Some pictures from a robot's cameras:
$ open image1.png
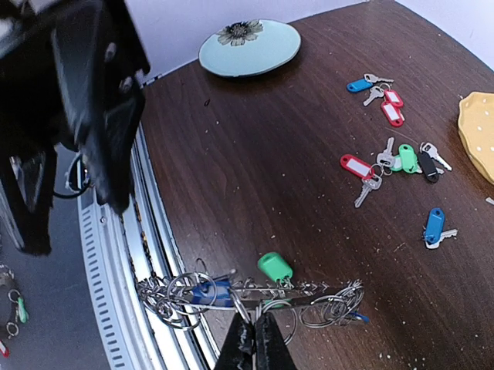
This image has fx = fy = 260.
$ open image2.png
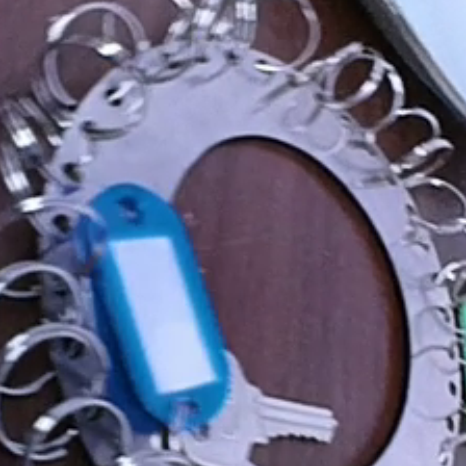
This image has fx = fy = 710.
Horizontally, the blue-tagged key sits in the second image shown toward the left.
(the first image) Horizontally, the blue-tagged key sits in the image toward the right.
